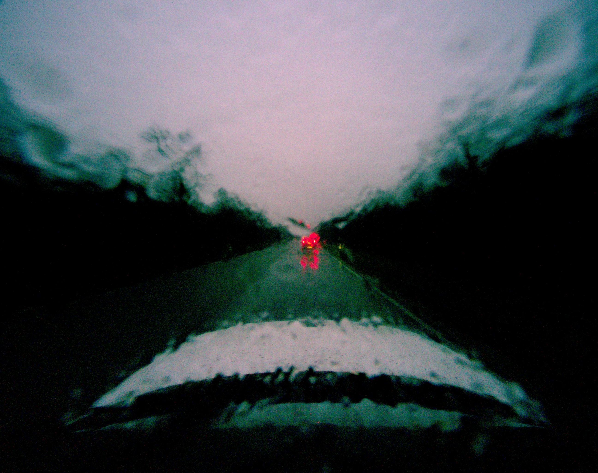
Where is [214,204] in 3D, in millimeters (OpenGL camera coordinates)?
(-11593, 3989, -29269)

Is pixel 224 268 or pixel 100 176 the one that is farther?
pixel 100 176

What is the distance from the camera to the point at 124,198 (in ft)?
45.6

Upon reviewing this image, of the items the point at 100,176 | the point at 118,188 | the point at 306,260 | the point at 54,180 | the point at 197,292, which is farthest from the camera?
the point at 306,260

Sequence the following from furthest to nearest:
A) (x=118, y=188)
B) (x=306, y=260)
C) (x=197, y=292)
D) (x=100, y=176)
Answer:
(x=306, y=260) → (x=118, y=188) → (x=100, y=176) → (x=197, y=292)

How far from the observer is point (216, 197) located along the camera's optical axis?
35.0 m

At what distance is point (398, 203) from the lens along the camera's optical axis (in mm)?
17541

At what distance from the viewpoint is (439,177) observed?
486 inches

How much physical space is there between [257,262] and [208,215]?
52.6 ft

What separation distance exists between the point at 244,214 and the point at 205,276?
98.3 ft

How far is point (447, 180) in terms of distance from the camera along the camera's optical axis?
12617mm

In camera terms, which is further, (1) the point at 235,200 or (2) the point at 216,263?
(1) the point at 235,200

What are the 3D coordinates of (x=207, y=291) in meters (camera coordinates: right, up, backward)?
(-2.74, -1.58, -6.38)

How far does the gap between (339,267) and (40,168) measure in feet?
57.7

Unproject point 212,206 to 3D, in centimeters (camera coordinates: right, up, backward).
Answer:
(-1162, 363, -2869)

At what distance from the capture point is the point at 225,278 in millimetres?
8298

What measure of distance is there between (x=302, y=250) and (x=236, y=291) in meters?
16.5

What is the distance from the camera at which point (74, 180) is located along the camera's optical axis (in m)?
11.3

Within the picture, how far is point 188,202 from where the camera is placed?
2125cm

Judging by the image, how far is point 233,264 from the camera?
12.3 meters

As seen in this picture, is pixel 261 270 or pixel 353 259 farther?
pixel 353 259

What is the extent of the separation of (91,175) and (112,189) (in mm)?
1207

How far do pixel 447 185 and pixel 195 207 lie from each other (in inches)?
855
